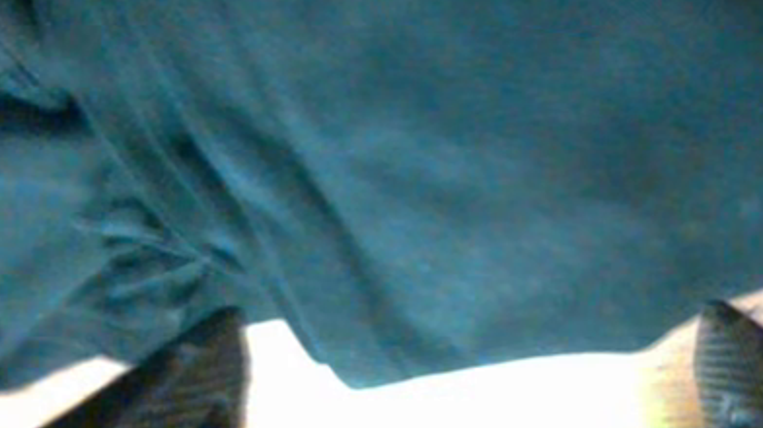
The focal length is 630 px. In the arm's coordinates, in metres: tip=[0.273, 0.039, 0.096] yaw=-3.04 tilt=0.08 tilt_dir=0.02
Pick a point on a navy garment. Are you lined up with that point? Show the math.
Navy garment: at (394, 59)
Going straight down, the gripper lands at: (496, 124)
Gap right in the picture: about -0.028 m
Gap up in the picture: about 0.018 m
Picture right, in the arm's axes = (cos(yaw), sin(yaw)) = (cos(-3.04), sin(-3.04)) = (-0.995, -0.101)
Picture up, in the arm's axes = (-sin(yaw), cos(yaw)) = (0.101, -0.995)
Move = gap right * picture right + gap up * picture up = -0.028 * (-0.995, -0.101) + 0.018 * (0.101, -0.995) = (0.030, -0.015) m
Goal = tip + move = (0.273, 0.039) + (0.030, -0.015) = (0.303, 0.024) m
Distance to move = sqrt(0.030^2 + (-0.015)^2) = 0.034 m
Lined up (within 0.02 m)? 0.034 >= 0.02, so no
